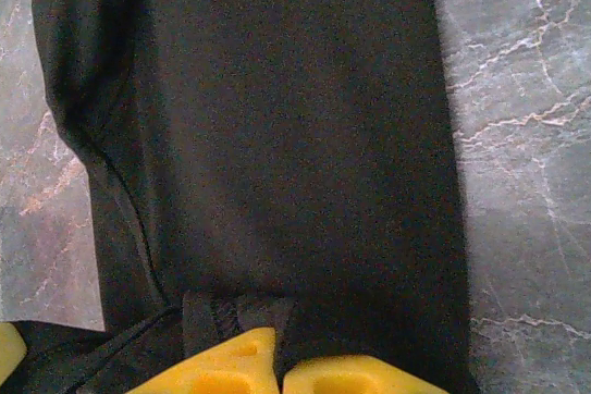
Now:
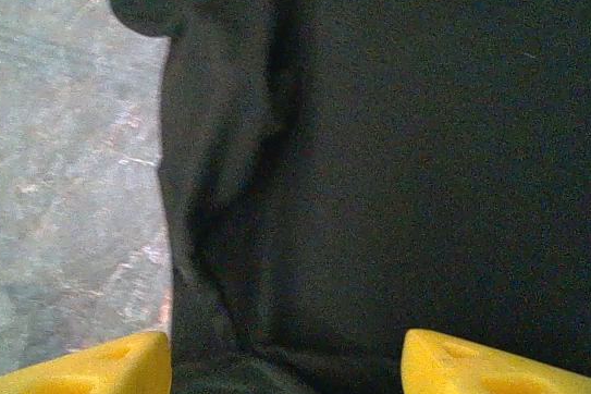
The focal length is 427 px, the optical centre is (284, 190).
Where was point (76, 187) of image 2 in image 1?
[1, 64]
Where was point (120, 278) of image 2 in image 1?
[45, 127]
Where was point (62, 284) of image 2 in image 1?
[5, 158]
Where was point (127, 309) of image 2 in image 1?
[55, 151]
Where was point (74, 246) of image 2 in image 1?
[8, 119]
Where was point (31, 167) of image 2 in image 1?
out of view
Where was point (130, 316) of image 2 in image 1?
[57, 156]
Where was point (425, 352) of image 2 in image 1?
on the gripper
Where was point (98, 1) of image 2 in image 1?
out of view
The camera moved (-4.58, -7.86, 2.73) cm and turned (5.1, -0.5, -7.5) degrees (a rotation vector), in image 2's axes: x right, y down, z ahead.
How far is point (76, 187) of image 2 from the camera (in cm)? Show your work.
In image 1: (1, 64)
Lens distortion: small
Without the rotation = (1, 64) rotated by (-5.1, 0.5, 7.5) degrees = (29, 71)
Shift in y = 71 - 187 = -116 px
Pixels from centre = 71 - 190 = -119 px
Depth = (focal length × move down - pixels from centre × move ahead) / shift = (427 × (-7.86) - (-119) × 2.73) / (-116) = (-3356.22 - (-324.87)) / (-116) = -3031.35 / (-116) = 26.1 cm
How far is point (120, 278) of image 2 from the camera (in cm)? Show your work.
In image 1: (45, 127)
Lens distortion: small
Without the rotation = (45, 127) rotated by (-5.1, 0.5, 7.5) degrees = (60, 136)
Shift in y = 136 - 278 = -142 px
Pixels from centre = 136 - 190 = -54 px
Depth = (focal length × move down - pixels from centre × move ahead) / shift = (427 × (-7.86) - (-54) × 2.73) / (-142) = (-3356.22 - (-147.42)) / (-142) = -3208.8 / (-142) = 22.6 cm
